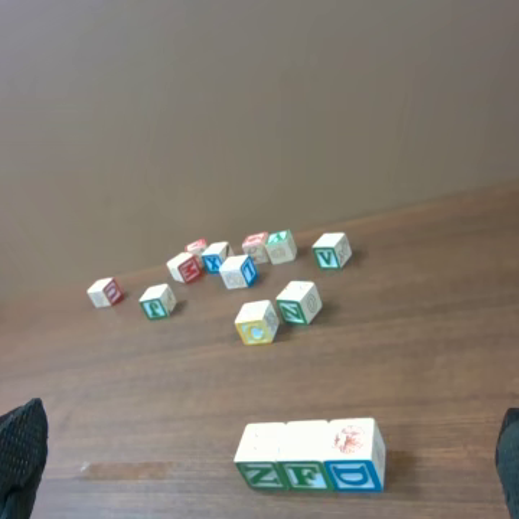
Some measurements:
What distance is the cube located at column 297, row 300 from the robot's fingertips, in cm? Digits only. 34.7
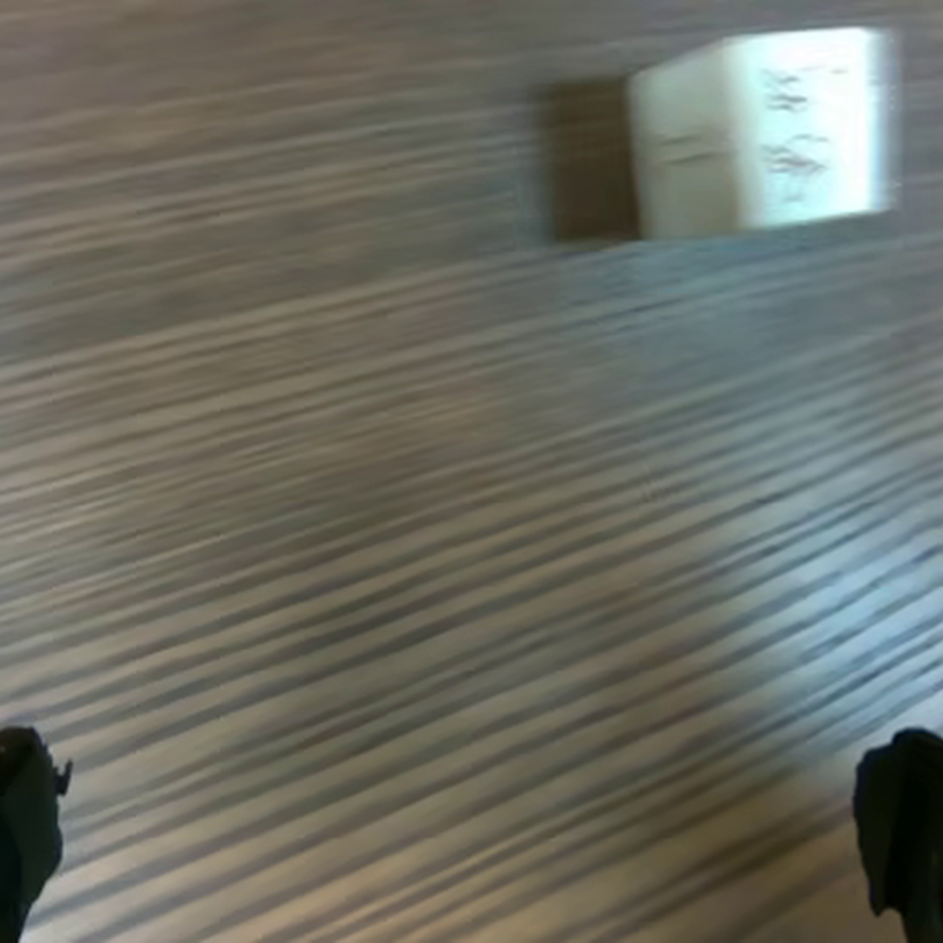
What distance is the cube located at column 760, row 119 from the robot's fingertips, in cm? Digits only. 10.9
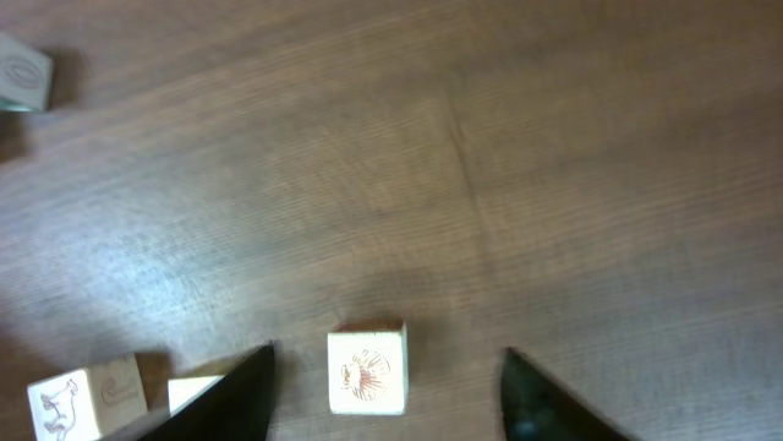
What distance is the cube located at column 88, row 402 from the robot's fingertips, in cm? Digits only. 14.9
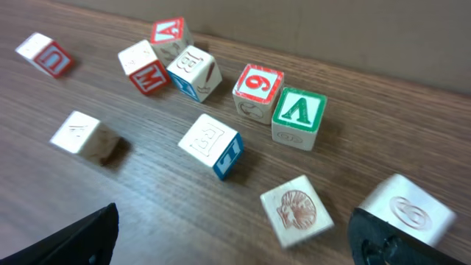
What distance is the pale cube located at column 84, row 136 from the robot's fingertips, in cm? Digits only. 14.7
